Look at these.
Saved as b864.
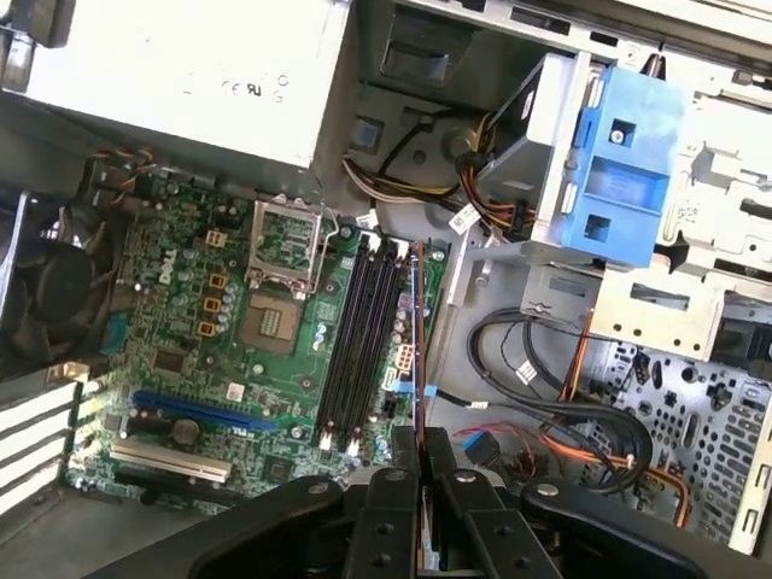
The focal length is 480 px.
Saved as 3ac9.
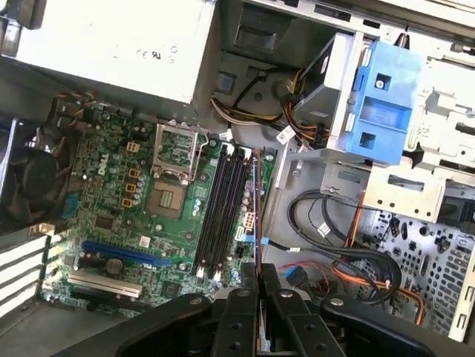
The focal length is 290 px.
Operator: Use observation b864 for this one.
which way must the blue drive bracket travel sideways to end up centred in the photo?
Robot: left
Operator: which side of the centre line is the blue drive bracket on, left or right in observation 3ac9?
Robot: right
